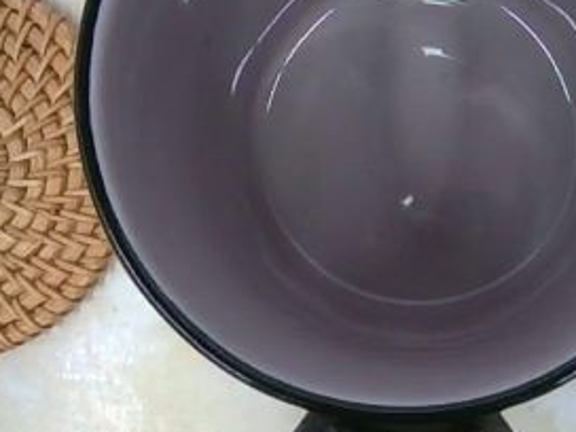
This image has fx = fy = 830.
**distance camera pixel <62, 325>
In centimetres, please. Answer in a sentence.**
That's 21.7 centimetres.

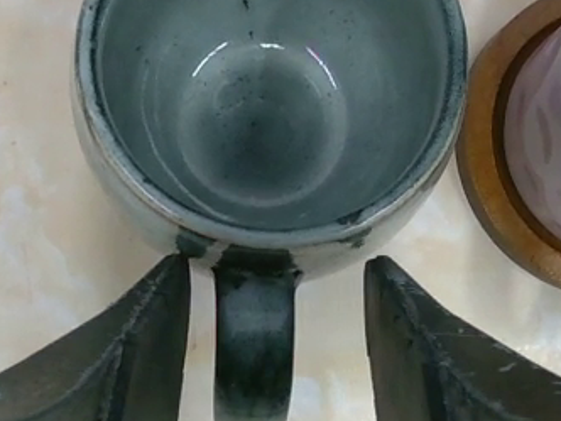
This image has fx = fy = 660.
**distance camera pixel <298, 415>
In centimetres, please. Answer in a sentence.**
That's 21.9 centimetres.

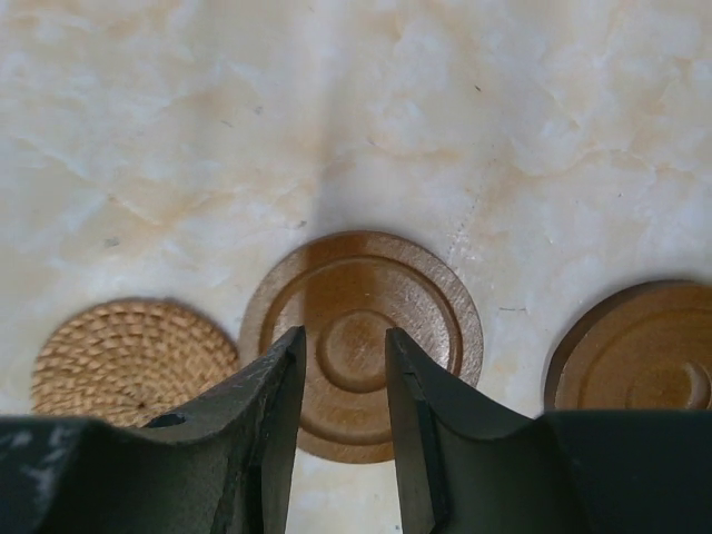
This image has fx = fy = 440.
**distance camera pixel <87, 510>
In centimetres, please. Answer in a sentence.**
That's 3.2 centimetres.

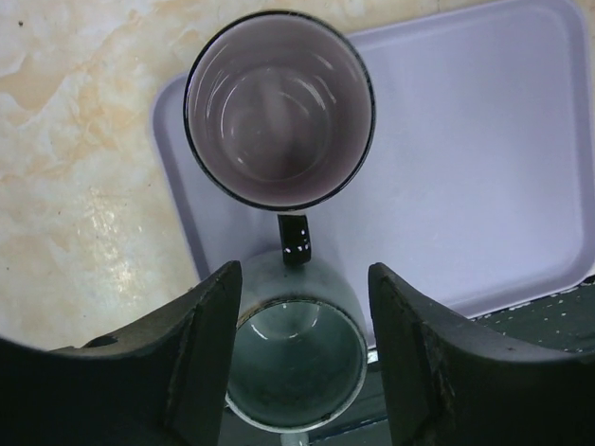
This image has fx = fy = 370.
**distance camera pixel <481, 333>
In centimetres, please. Answer in a sentence.**
That's 7.8 centimetres.

